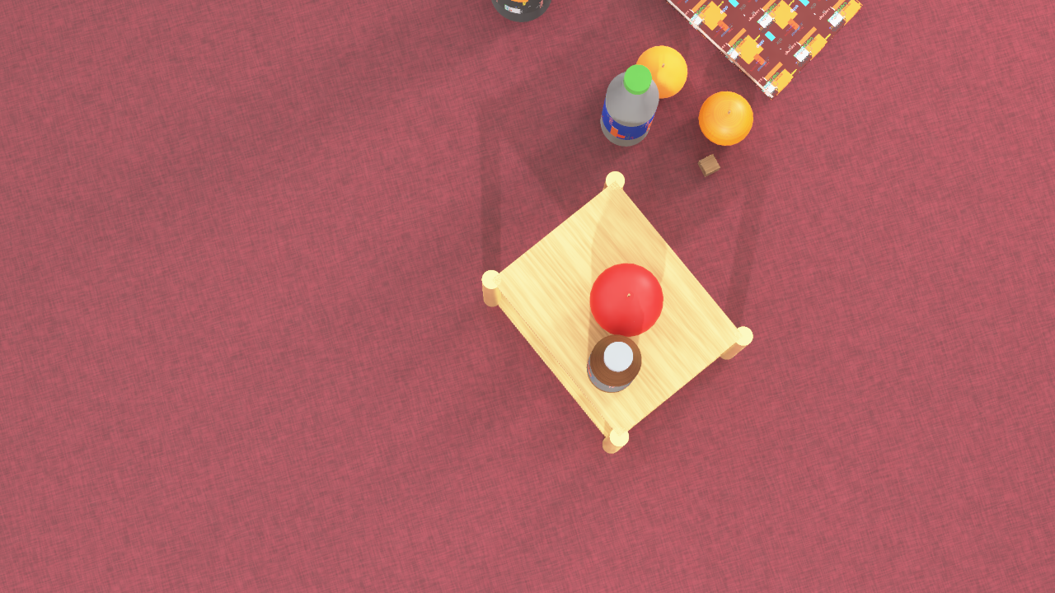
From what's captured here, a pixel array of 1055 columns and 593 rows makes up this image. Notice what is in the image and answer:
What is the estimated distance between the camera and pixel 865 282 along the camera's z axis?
2434mm

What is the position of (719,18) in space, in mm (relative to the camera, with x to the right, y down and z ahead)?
(230, -333, 2453)

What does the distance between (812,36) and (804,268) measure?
27.8 cm

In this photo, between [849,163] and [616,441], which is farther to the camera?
[849,163]

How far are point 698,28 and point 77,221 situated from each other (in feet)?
2.55

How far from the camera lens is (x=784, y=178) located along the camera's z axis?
244.8 cm

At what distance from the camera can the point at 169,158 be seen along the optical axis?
96.16 inches

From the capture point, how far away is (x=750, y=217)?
2442 mm

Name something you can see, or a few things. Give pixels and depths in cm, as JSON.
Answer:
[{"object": "bottle", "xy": [630, 106], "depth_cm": 228.5}]

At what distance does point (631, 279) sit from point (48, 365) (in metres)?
0.72

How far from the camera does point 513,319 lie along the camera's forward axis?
94.99 inches

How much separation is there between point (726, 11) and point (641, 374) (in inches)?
19.16

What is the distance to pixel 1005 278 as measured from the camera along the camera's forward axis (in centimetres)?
243.7

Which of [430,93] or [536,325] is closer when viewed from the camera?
[536,325]

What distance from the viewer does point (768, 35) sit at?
8.041 ft

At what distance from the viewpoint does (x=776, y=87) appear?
2443 millimetres

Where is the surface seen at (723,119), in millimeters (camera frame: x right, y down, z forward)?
(229, -208, 2397)
